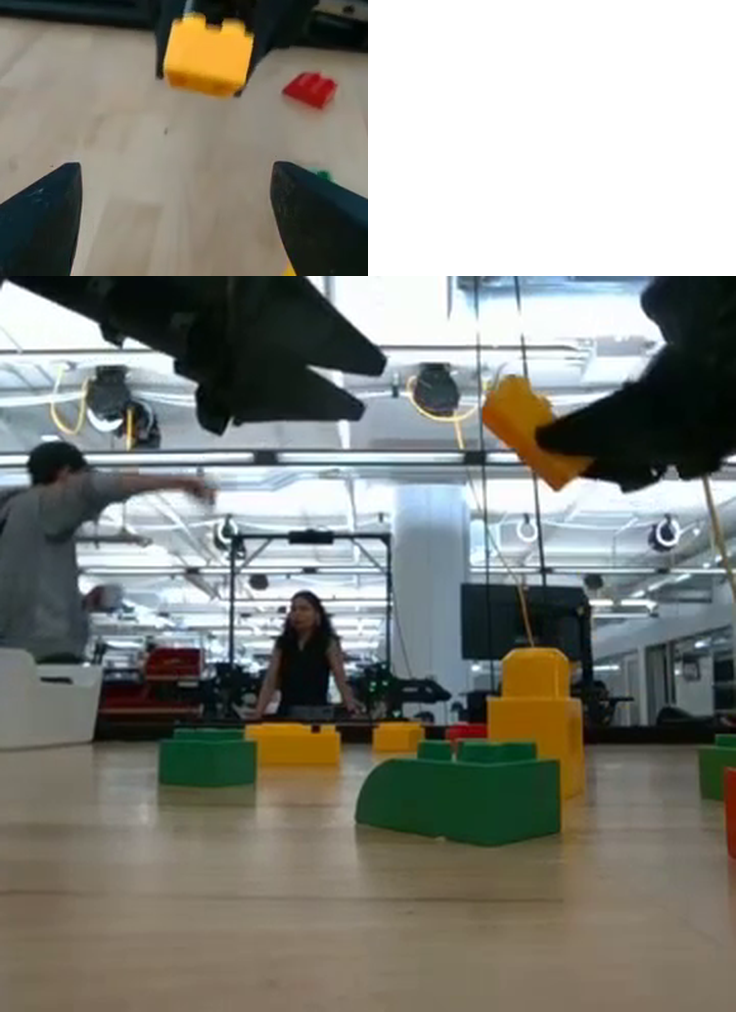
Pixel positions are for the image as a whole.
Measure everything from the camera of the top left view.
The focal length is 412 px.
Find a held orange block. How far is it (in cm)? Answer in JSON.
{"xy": [207, 55], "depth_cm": 17.4}
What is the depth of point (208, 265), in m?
0.315
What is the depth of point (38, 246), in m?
0.074
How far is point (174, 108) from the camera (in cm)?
45.3
